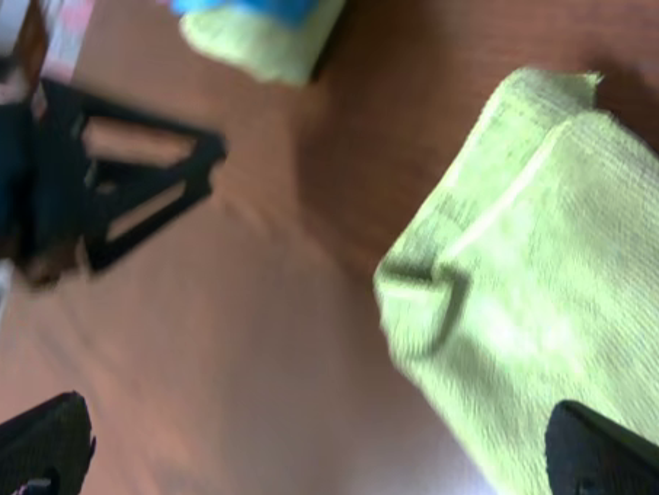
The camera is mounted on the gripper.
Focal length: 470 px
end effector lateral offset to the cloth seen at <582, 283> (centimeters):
8.8 right
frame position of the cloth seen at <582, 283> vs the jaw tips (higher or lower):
higher
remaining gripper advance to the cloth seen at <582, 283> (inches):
2.6
